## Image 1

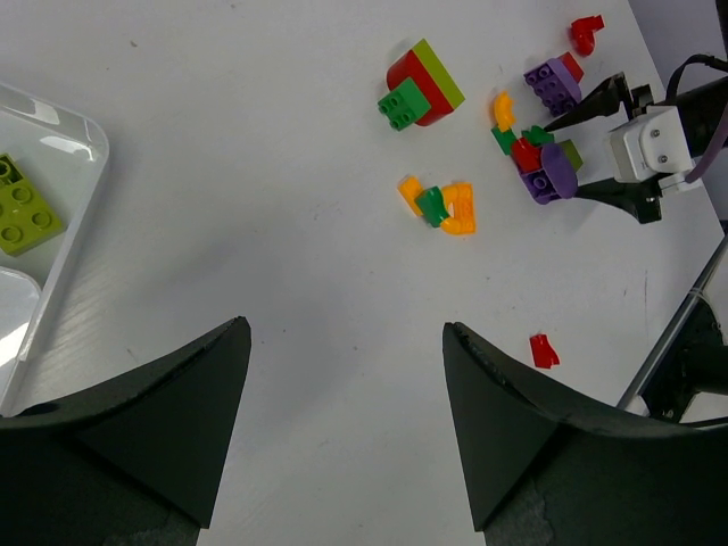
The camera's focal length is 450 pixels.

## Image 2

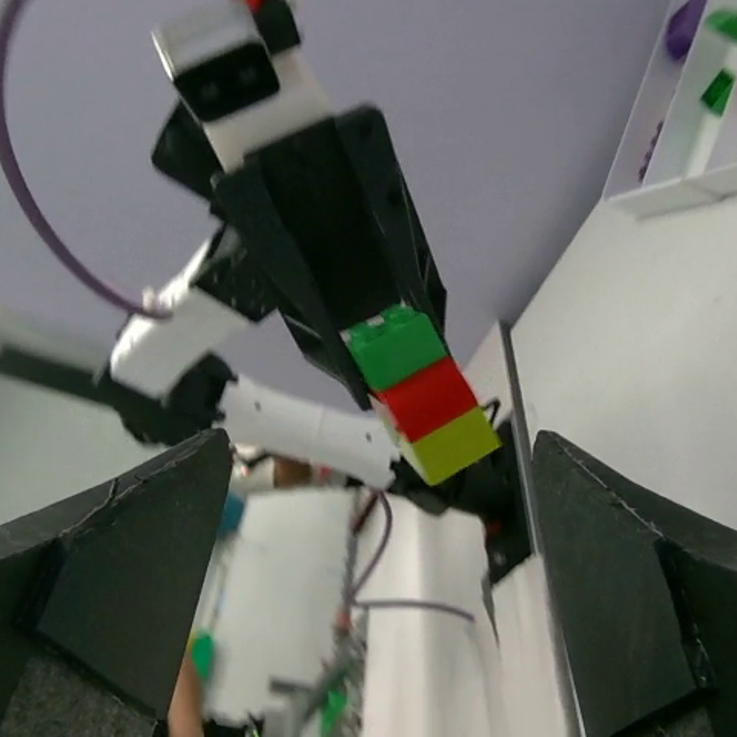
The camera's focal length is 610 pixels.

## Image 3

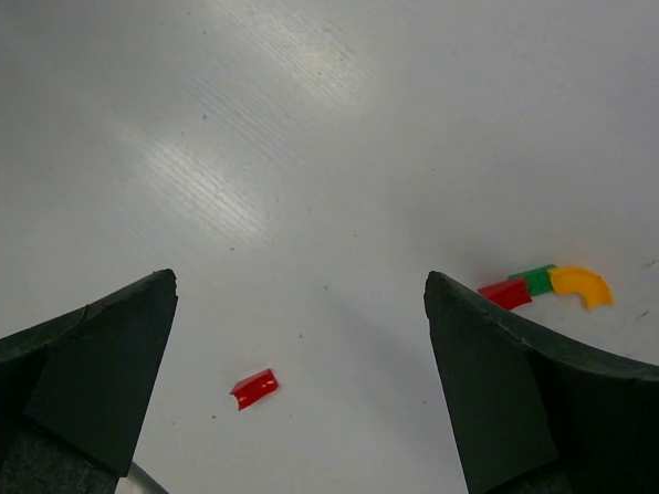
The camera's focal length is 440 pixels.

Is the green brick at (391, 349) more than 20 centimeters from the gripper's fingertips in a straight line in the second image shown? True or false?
False

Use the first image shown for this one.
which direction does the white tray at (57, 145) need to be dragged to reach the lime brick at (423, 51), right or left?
Right

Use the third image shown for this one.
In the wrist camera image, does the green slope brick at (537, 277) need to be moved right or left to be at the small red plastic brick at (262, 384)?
Left

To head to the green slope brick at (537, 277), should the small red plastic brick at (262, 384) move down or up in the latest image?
Up

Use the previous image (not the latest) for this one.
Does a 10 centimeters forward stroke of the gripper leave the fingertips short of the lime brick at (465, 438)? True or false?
False

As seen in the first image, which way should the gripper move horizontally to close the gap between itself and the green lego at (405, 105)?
Right

